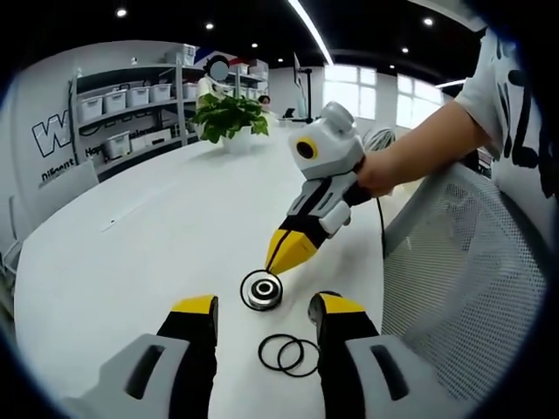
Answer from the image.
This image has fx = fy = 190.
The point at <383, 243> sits 28 cm from the camera.
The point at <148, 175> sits 66 cm from the camera.
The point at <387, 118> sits 388 cm from the camera.
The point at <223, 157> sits 78 cm from the camera.
